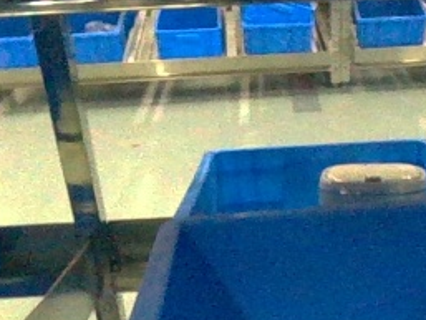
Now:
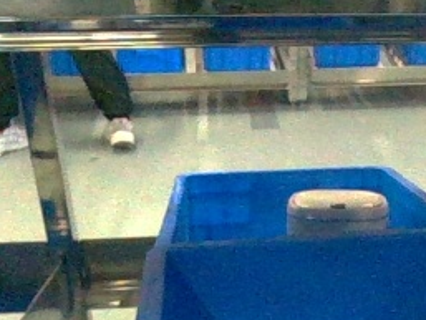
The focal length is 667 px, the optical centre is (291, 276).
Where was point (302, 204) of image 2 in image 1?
[335, 178]
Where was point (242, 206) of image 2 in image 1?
[274, 183]
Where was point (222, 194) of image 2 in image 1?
[253, 171]
